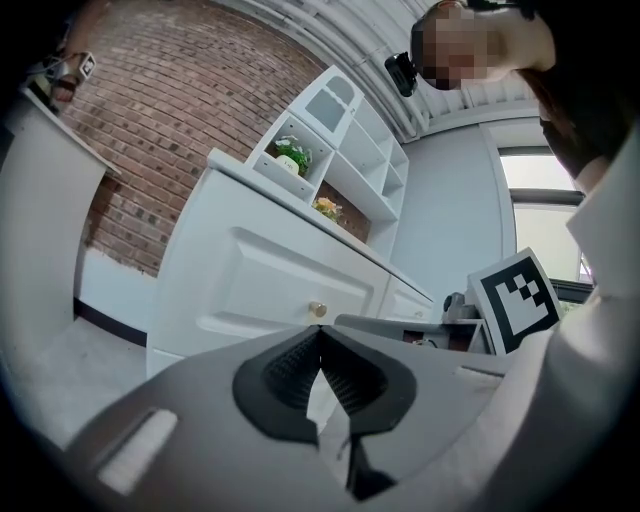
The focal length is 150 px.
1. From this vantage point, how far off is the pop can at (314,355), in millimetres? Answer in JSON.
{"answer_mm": null}
